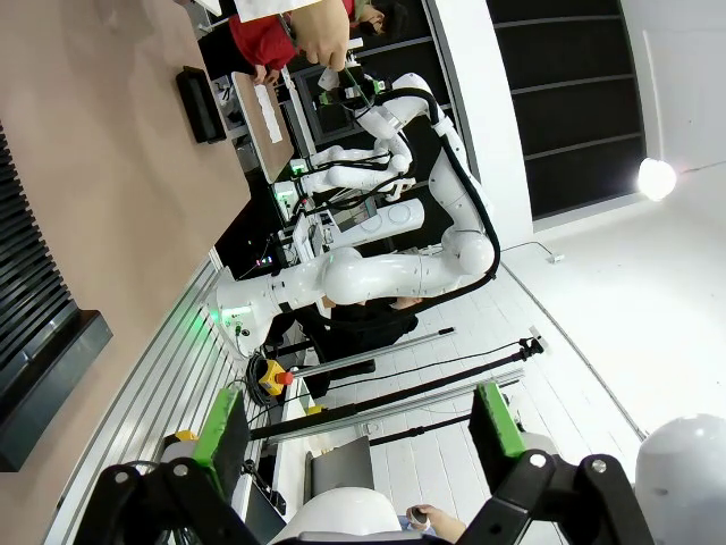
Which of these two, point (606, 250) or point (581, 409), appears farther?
point (606, 250)

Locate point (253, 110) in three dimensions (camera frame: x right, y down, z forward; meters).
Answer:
(-0.559, -0.863, 1.944)

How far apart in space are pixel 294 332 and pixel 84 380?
257.6cm

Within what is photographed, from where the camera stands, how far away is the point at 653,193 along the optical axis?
2514mm

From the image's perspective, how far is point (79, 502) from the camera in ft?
1.271

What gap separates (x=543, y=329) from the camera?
12.042ft

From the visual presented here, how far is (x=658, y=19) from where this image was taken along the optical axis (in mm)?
3410

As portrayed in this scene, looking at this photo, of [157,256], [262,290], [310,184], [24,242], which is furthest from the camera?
[310,184]

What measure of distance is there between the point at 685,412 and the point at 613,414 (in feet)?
2.044

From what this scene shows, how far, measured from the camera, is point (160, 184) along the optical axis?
597mm

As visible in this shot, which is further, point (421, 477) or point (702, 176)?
point (702, 176)

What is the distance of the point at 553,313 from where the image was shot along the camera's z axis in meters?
3.818

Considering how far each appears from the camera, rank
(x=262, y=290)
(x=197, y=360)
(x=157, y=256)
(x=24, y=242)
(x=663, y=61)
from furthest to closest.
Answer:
1. (x=663, y=61)
2. (x=262, y=290)
3. (x=197, y=360)
4. (x=157, y=256)
5. (x=24, y=242)

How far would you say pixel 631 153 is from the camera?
16.117 feet

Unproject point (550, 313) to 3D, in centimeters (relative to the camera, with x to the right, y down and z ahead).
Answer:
(189.1, 35.3, 381.9)

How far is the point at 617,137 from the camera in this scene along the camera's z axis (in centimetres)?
480.7

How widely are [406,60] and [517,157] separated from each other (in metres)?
1.801

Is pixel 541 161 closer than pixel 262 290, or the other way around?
pixel 262 290

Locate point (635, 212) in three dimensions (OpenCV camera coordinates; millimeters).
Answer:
(3859, -928, 4849)

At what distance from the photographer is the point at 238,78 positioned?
71.68 inches

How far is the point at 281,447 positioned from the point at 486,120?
4.502m

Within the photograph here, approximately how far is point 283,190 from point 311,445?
4.369 ft

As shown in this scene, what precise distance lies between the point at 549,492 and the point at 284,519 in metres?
0.928
